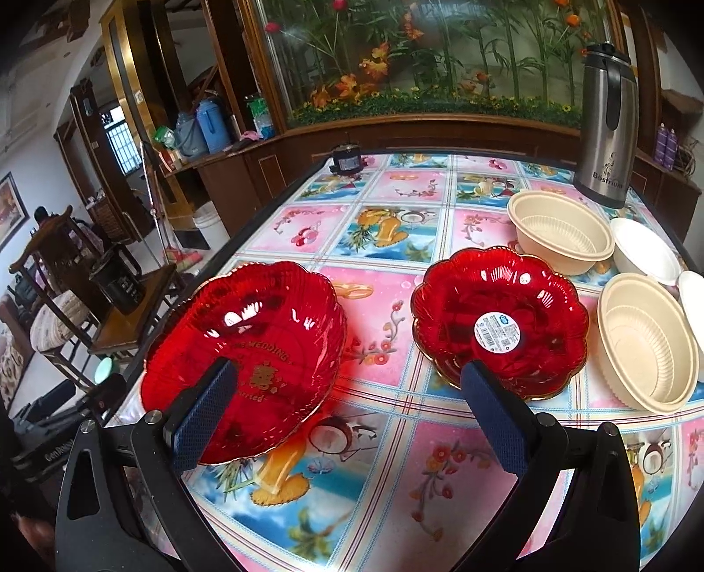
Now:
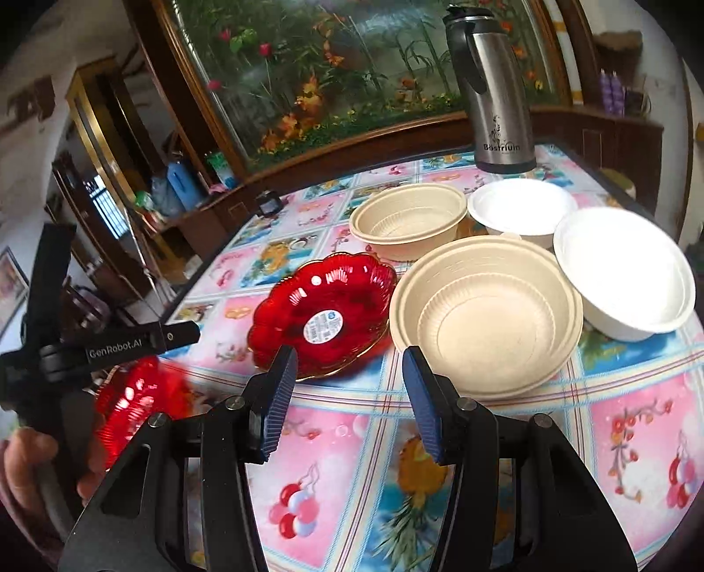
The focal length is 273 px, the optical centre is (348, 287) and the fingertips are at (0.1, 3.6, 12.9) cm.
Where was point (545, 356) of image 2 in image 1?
[665, 398]
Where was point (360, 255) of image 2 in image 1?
[528, 257]
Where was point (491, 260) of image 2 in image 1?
[643, 299]
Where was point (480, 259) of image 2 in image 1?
[637, 295]
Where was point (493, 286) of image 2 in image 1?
[635, 320]
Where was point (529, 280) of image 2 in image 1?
[662, 328]
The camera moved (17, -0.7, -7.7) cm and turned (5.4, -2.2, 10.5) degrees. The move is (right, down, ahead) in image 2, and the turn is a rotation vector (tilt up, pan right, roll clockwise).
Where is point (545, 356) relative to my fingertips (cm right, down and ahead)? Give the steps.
Match in image 1: (665, 398)
Lens distortion: too large to triangulate
Estimated depth: about 15.3 cm
Right of the camera: about 14.2 cm
Down from the camera: about 4.9 cm
Offset = (right, down, depth) - fingertips = (14.2, 4.9, 15.3) - (0.1, 3.6, 12.9) = (14.1, 1.3, 2.4) cm
Between the fingers? no
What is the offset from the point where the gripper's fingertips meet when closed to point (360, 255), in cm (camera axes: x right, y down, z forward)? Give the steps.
Match in image 1: (528, 257)
Lens distortion: too large to triangulate
Estimated depth: about 29.4 cm
Right of the camera = (x - centre x) * depth / focal length = (360 - 348) * 29.4 / 273 = 1.3 cm
Down from the camera = (y - centre y) * depth / focal length = (255 - 287) * 29.4 / 273 = -3.4 cm
Offset = (right, down, depth) - fingertips = (1.3, -3.4, 29.4) - (0.1, 3.6, 12.9) = (1.2, -7.0, 16.5) cm
Between the fingers? no
